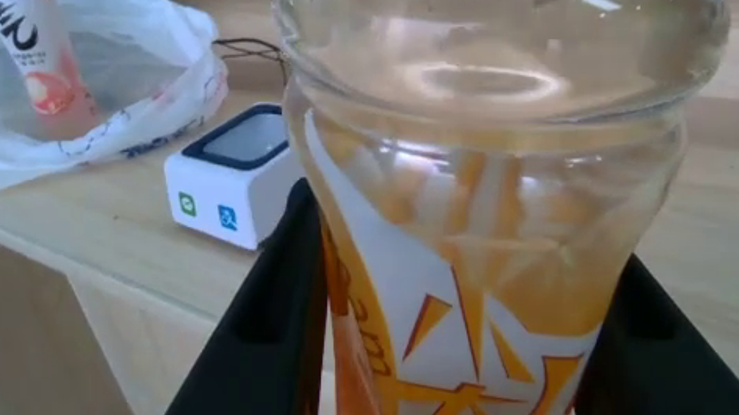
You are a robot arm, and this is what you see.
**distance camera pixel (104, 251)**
412 mm from the camera.

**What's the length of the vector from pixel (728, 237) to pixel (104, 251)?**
About 452 mm apart.

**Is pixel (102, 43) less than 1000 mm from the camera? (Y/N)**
Y.

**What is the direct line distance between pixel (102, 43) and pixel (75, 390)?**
Close to 937 mm.

